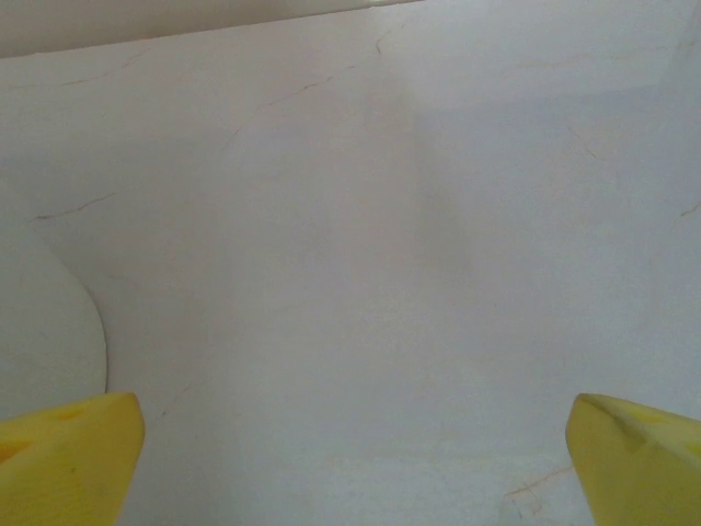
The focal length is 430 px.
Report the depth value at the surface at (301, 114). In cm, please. 28.3
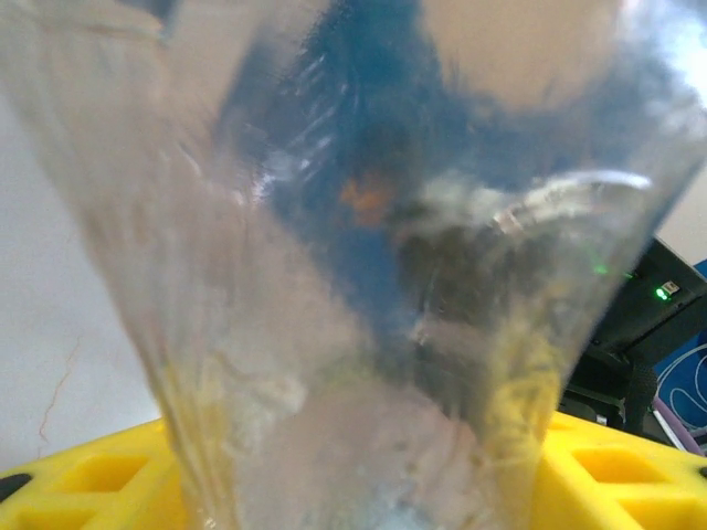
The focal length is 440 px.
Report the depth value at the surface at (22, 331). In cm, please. 41.6
